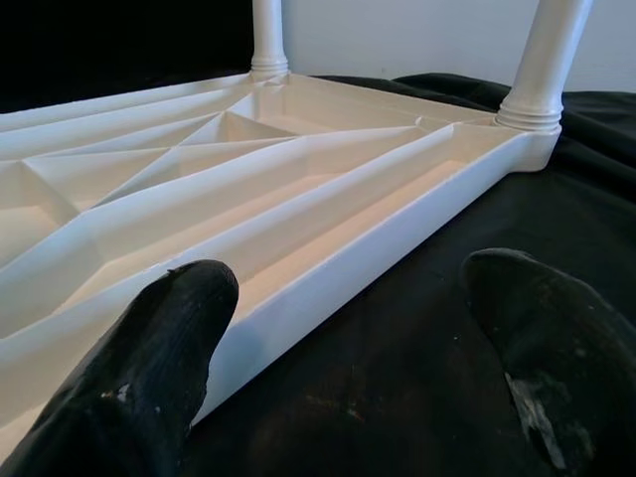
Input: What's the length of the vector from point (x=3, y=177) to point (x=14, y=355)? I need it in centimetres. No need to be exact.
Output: 18 centimetres.
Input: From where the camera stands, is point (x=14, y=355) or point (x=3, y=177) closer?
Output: Point (x=14, y=355).
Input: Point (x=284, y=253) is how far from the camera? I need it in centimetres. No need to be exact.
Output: 22 centimetres.
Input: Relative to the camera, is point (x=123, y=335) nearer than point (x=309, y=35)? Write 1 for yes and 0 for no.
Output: 1
